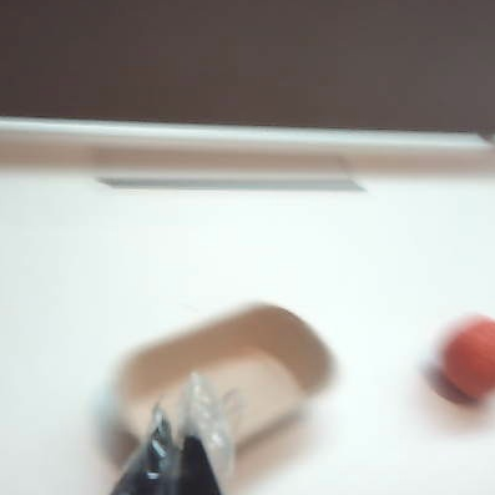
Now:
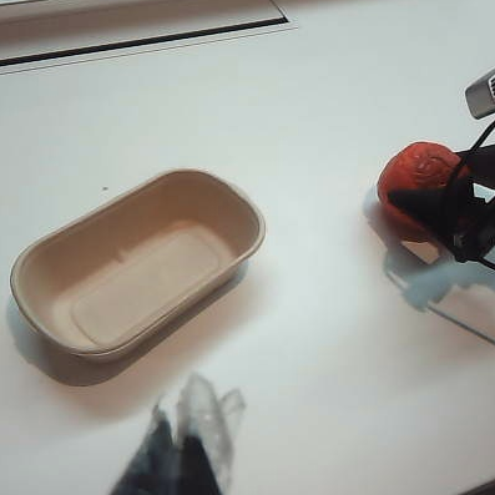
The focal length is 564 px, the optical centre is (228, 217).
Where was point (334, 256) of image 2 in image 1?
[394, 410]
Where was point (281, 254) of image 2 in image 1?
[344, 399]
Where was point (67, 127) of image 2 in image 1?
[164, 247]
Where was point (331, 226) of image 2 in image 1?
[392, 381]
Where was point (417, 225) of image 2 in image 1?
[475, 395]
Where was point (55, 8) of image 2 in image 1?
[163, 144]
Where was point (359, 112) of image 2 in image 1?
[422, 280]
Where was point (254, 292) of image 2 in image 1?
[318, 430]
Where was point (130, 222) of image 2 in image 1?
[215, 342]
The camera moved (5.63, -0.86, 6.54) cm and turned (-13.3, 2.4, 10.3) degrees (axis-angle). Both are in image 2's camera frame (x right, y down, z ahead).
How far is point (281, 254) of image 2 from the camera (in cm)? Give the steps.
Same point in image 1: (344, 399)
Lens distortion: small
Corrected for the turn = (344, 399) rotated by (13.3, -2.4, -10.3) degrees = (333, 242)
Disparity in x = 333 - 281 = 52 px
Pixels from centre = 333 - 228 = 105 px
Depth = (focal length · move right - pixels from centre · move ahead) / disparity = (564 · 5.63 - 105 · 6.54) / 52 = (3175.32 - 686.7) / 52 = 2488.62 / 52 = 47.9 cm
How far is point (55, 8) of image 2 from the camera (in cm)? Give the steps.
Same point in image 1: (163, 144)
Lens distortion: small
Corrected for the turn = (163, 144) rotated by (13.3, -2.4, -10.3) degrees = (109, 20)
Disparity in x = 109 - 55 = 54 px
Pixels from centre = 109 - 228 = -119 px
Depth = (focal length · move right - pixels from centre · move ahead) / disparity = (564 · 5.63 - (-119) · 6.54) / 54 = (3175.32 - (-778.26)) / 54 = 3953.58 / 54 = 73.2 cm
